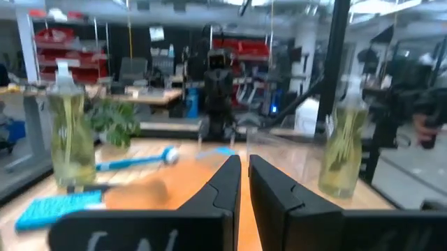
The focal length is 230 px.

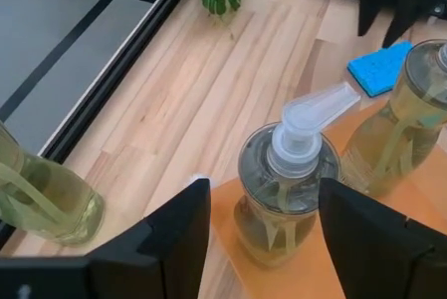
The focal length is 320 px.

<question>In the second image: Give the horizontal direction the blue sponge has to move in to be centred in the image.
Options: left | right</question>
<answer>left</answer>
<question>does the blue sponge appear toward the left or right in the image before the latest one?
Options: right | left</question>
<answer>left</answer>
